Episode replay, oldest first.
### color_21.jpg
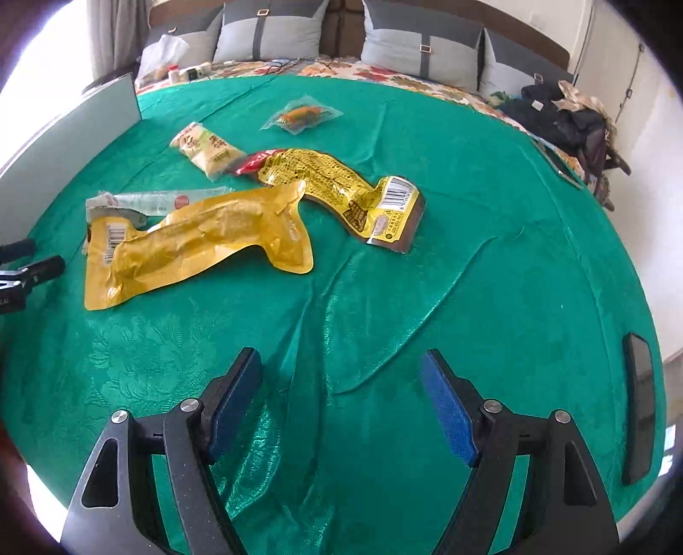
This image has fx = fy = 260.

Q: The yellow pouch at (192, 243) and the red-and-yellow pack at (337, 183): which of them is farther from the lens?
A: The red-and-yellow pack.
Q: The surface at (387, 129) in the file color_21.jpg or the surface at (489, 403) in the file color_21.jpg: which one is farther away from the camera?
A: The surface at (387, 129) in the file color_21.jpg.
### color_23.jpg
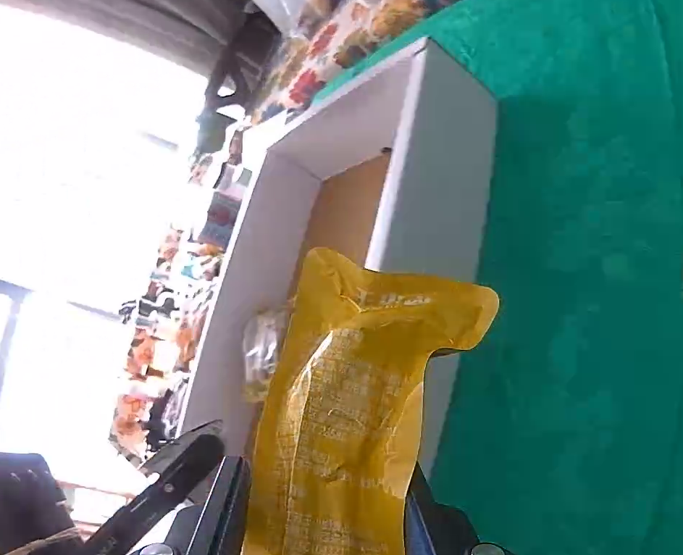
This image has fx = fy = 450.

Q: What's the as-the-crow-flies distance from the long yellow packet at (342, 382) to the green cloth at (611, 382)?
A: About 19.6 cm.
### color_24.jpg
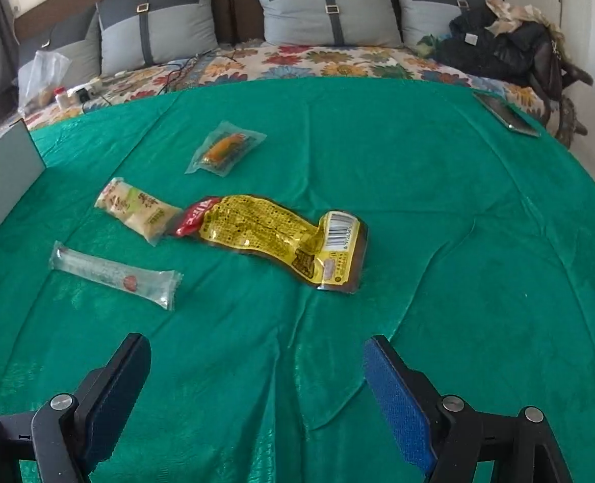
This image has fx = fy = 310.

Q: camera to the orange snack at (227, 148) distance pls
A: About 32.5 cm.
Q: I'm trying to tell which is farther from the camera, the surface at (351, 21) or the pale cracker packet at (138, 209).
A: The surface at (351, 21).
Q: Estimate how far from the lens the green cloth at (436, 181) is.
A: About 29.8 cm.
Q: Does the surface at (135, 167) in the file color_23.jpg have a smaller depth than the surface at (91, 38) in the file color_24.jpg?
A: No.
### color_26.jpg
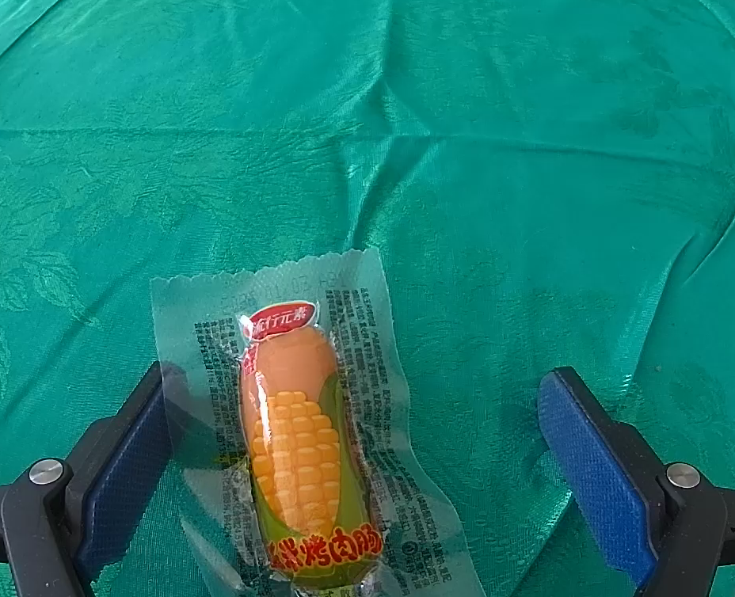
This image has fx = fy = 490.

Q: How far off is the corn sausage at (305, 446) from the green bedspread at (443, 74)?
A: About 16.3 cm.
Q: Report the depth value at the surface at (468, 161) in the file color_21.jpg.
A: About 26.0 cm.
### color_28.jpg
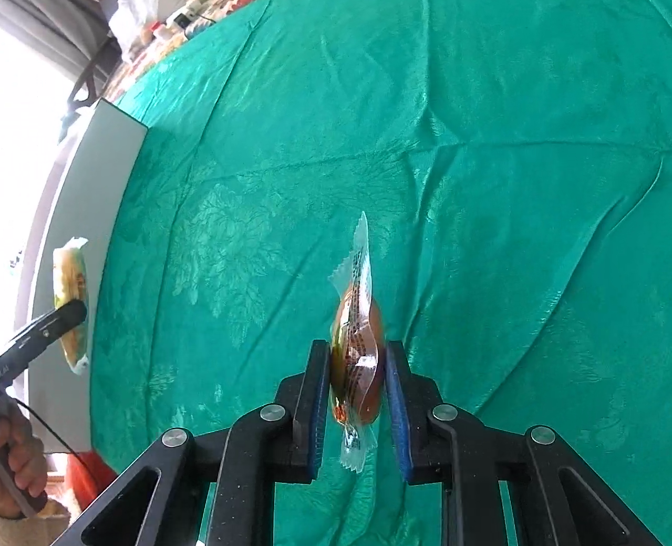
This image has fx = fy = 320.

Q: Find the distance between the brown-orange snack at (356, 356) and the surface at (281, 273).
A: About 11.4 cm.
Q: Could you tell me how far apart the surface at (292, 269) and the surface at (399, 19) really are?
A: About 24.5 cm.
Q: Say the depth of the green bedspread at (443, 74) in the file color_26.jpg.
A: About 19.0 cm.
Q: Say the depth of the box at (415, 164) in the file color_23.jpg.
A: About 31.8 cm.
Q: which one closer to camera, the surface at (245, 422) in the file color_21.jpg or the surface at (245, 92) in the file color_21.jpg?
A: The surface at (245, 422) in the file color_21.jpg.
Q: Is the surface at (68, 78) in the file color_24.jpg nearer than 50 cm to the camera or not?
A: No.
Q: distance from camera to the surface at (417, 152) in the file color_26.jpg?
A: About 16.4 cm.
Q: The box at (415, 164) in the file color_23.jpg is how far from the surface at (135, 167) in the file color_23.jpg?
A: About 328.8 cm.
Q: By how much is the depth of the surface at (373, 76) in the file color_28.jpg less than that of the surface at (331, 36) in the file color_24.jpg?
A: 82.4 cm.
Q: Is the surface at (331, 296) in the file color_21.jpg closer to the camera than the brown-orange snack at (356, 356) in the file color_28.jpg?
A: No.
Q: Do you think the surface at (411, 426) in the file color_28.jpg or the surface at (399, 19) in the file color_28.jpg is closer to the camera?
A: The surface at (411, 426) in the file color_28.jpg.
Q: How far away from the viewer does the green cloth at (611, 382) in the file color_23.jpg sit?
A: About 22.4 cm.
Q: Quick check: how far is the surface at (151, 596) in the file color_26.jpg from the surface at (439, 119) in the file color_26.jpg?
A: About 17.9 cm.
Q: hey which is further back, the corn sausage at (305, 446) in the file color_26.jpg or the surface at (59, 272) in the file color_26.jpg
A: The surface at (59, 272) in the file color_26.jpg.
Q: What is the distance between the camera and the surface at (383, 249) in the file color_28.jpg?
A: About 18.1 cm.
